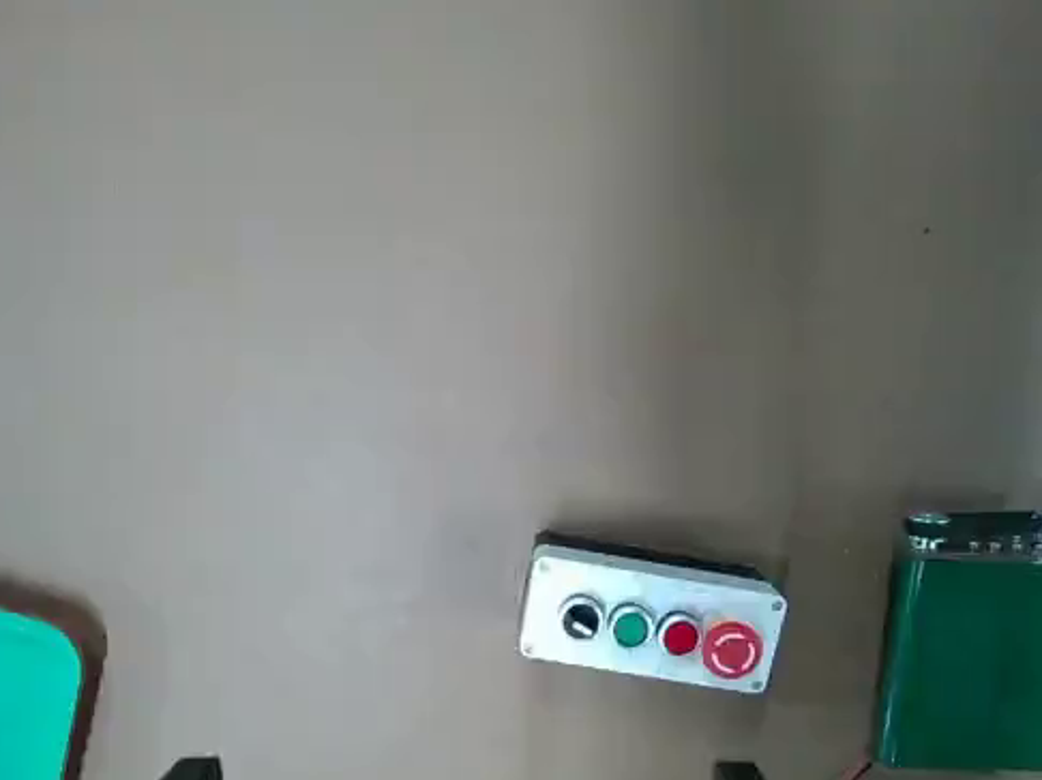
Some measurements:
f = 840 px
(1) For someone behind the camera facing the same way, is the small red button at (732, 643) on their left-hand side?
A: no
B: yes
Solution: A
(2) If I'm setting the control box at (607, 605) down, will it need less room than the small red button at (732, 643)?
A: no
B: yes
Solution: A
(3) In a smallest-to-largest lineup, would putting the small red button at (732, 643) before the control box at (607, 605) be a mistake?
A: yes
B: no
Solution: B
